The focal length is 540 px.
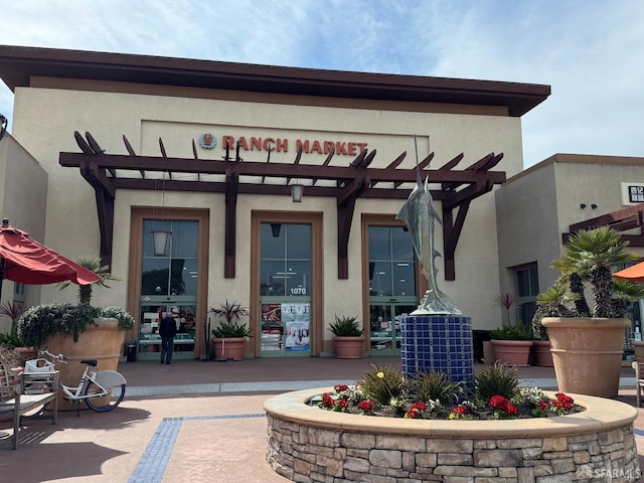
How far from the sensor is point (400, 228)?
19969 mm

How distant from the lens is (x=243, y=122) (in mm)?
18938

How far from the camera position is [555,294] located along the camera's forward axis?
9984mm

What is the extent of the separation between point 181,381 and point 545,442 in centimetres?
924

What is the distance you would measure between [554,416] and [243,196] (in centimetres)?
1432

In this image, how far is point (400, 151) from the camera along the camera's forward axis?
19.9m

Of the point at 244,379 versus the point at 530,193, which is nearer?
the point at 244,379

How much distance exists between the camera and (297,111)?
19.4 m

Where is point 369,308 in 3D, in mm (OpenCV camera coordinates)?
(1704, 2385, 19312)

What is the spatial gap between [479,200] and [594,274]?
34.1 feet

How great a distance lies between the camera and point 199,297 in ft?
59.8

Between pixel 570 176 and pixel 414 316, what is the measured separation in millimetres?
11903

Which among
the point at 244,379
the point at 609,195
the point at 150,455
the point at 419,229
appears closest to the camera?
the point at 150,455

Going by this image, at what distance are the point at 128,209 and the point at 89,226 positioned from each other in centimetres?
133

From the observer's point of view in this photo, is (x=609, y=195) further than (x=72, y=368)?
Yes

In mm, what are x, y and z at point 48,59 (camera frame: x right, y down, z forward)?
(-8841, -5877, 17531)

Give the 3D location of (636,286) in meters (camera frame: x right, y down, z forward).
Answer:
(6.17, 0.88, 10.62)

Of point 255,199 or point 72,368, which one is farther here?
point 255,199

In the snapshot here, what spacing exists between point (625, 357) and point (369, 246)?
8.70 meters

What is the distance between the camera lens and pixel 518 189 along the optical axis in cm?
1845

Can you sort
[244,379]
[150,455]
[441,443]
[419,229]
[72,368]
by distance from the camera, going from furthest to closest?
1. [244,379]
2. [72,368]
3. [419,229]
4. [150,455]
5. [441,443]

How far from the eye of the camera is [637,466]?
5.06m

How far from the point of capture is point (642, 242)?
1526cm
